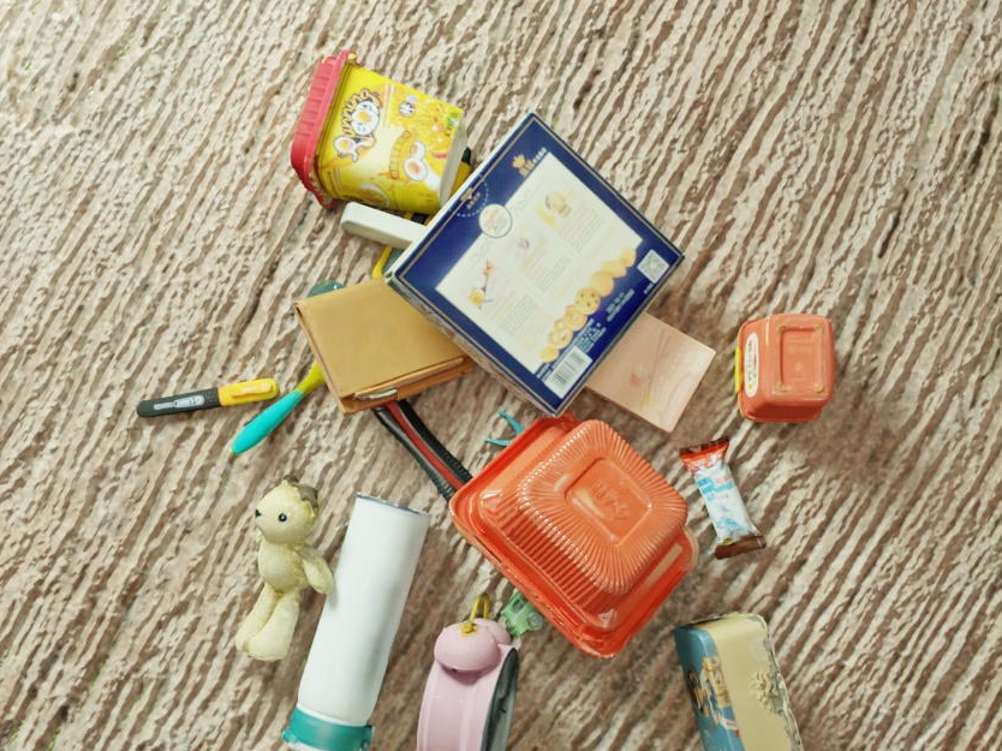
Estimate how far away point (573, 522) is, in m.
0.861
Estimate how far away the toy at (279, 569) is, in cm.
91.4
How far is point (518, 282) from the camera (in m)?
0.892
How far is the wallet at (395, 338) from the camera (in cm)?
94.0
